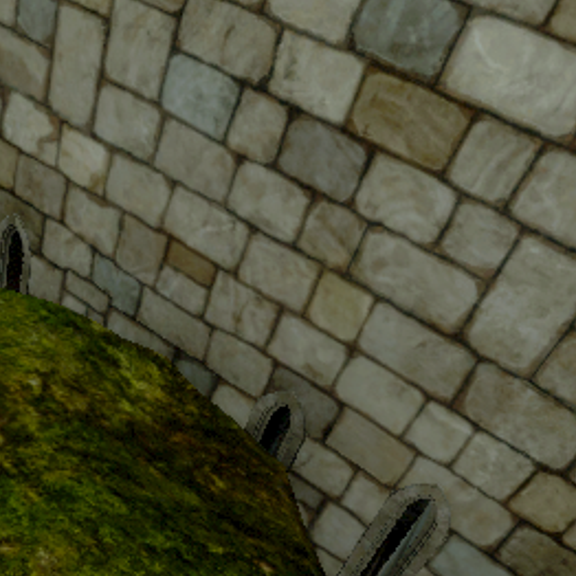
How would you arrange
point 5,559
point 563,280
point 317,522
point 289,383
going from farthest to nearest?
point 317,522 > point 289,383 > point 563,280 > point 5,559

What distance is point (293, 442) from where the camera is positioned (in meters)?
4.35

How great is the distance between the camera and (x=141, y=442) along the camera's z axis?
3.18 metres

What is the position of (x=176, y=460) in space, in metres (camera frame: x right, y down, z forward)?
(-0.55, 0.83, 3.33)

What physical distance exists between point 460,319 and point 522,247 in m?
0.48

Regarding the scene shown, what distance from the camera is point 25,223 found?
187 inches

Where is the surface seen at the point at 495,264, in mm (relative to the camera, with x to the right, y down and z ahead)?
(932, -102, 3376)

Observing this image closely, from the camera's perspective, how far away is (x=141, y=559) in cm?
223

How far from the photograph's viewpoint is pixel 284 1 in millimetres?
3352

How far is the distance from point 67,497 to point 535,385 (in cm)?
227

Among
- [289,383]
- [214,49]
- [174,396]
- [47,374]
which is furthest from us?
[289,383]

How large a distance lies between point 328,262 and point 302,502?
1700 millimetres

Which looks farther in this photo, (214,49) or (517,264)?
(214,49)

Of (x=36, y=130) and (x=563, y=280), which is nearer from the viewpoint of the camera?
(x=563, y=280)

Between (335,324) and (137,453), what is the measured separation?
1373 millimetres

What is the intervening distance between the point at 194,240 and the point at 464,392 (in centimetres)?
171

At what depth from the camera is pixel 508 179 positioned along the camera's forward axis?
3.20 meters

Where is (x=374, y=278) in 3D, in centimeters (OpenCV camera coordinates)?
(42, -5, 368)

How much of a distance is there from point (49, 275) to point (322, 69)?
8.29ft

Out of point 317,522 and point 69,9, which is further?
point 317,522

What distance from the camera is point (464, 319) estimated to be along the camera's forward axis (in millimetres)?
3559

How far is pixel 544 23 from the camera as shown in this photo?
2.92m

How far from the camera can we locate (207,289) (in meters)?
4.23
